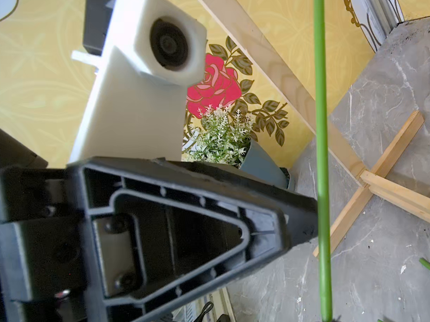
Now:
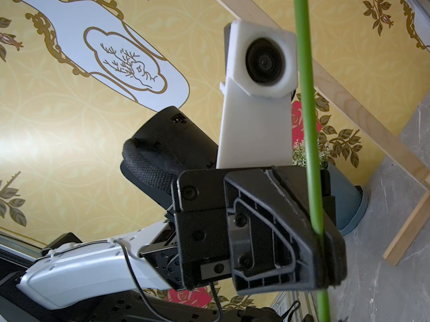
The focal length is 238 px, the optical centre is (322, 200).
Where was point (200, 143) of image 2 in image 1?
moved
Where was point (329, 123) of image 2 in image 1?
[251, 90]
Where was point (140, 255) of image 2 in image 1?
moved
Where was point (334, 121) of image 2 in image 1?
[258, 89]
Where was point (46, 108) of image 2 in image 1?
out of view
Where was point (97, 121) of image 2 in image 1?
out of view
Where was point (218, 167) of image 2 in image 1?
moved
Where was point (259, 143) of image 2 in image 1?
moved
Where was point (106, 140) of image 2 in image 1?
out of view
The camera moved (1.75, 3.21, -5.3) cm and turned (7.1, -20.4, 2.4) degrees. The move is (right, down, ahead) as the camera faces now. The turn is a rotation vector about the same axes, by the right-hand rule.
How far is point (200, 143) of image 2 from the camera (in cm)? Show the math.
Match in image 1: it moved, so can't triangulate
Estimated depth ~ 18.8 cm
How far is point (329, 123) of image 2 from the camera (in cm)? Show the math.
Match in image 1: (251, 90)
Lens distortion: small, but non-square pixels can throw off triangulation
Estimated depth ~ 62.3 cm
